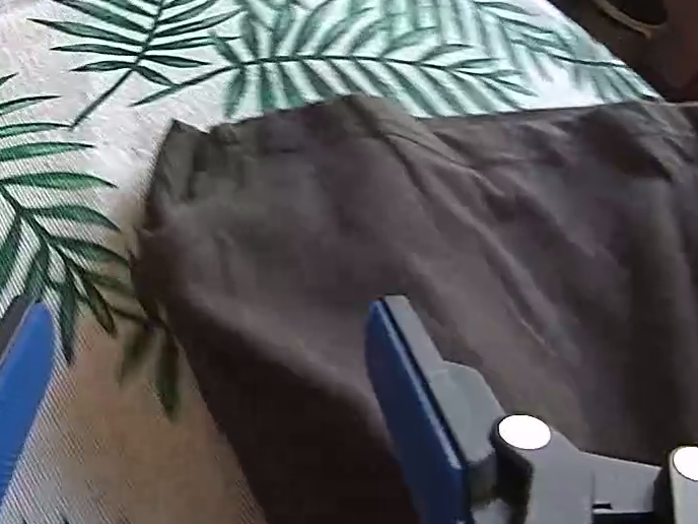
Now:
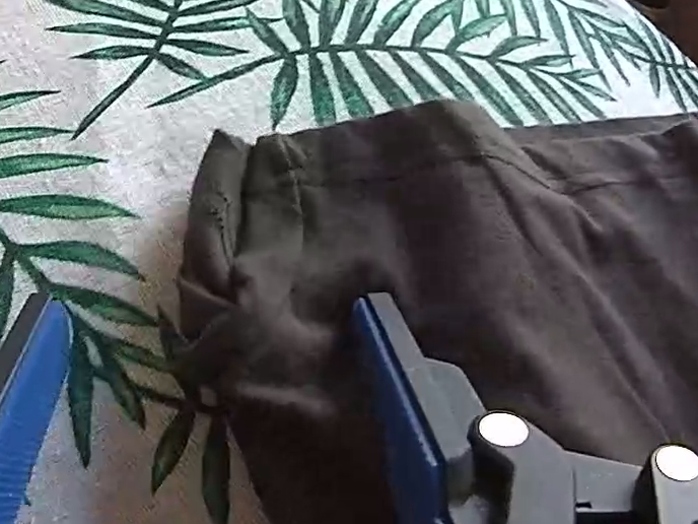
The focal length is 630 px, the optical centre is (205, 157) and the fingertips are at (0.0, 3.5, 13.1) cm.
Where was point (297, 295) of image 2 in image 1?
[231, 235]
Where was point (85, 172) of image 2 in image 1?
[78, 154]
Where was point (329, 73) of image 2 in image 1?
[274, 78]
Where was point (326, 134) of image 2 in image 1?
[261, 120]
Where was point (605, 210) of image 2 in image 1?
[507, 181]
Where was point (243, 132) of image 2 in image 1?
[199, 123]
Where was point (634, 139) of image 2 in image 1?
[544, 124]
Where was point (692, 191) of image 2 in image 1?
[599, 168]
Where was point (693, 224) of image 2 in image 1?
[598, 195]
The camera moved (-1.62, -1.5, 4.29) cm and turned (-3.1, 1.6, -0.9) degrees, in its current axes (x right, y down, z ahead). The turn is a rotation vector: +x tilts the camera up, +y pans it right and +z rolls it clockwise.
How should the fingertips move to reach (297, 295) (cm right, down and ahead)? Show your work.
Same point in image 1: (231, 235)
Lens distortion: small
Without the rotation = (231, 235) rotated by (3.1, -1.6, 0.9) degrees = (212, 201)
Parallax in y = 201 - 295 = -94 px
Pixels from centre = 201 - 157 = 44 px
Depth = (focal length * move down - pixels from centre * move ahead) / parallax = (630 * (-1.5) - 44 * 4.29) / (-94) = (-945 - 188.76) / (-94) = -1133.76 / (-94) = 12.1 cm
Right of the camera = (x - centre x) * depth / focal length = (297 - 205) * 12.1 / 630 = 1.8 cm
Down from the camera = (y - centre y) * depth / focal length = (295 - 157) * 12.1 / 630 = 2.7 cm
Offset = (right, down, depth) - fingertips = (1.8, 2.7, 12.1) - (0.0, 3.5, 13.1) = (1.8, -0.8, -1.0) cm
Between the fingers? maybe
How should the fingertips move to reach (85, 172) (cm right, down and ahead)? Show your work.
Same point in image 1: (78, 154)
Lens distortion: small
Without the rotation = (78, 154) rotated by (3.1, -1.6, 0.9) degrees = (60, 118)
Parallax in y = 118 - 172 = -54 px
Pixels from centre = 118 - 157 = -39 px
Depth = (focal length * move down - pixels from centre * move ahead) / parallax = (630 * (-1.5) - (-39) * 4.29) / (-54) = (-945 - (-167.31)) / (-54) = -777.69 / (-54) = 14.4 cm
Right of the camera = (x - centre x) * depth / focal length = (85 - 205) * 14.4 / 630 = -2.7 cm
Down from the camera = (y - centre y) * depth / focal length = (172 - 157) * 14.4 / 630 = 0.3 cm
Offset = (right, down, depth) - fingertips = (-2.7, 0.3, 14.4) - (0.0, 3.5, 13.1) = (-2.7, -3.2, 1.3) cm
Between the fingers? no
